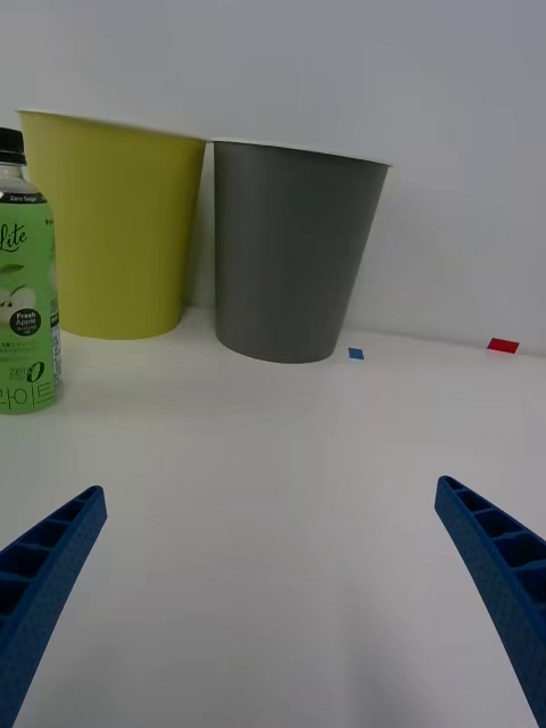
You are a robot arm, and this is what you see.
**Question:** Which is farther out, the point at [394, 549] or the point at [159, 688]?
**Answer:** The point at [394, 549]

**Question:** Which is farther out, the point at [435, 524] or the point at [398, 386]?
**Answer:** The point at [398, 386]

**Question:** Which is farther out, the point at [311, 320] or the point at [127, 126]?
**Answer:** The point at [311, 320]

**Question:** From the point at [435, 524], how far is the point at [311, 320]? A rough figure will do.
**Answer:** 27cm

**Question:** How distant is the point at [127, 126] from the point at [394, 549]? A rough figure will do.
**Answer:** 43cm

